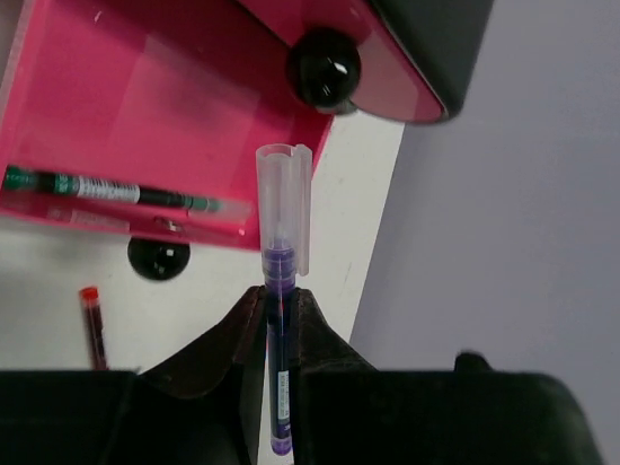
Prompt: How much greater is the camera distance to the point at (474, 140) than to the point at (85, 319)?
Response: 31.6cm

Prompt: Guess how far the point at (241, 90) is from the lens.
Response: 25.1cm

Prompt: How far does the camera sit from the point at (507, 280)?
Response: 55.7cm

Prompt: Quick one: depth of the point at (542, 344)?
Response: 52.8cm

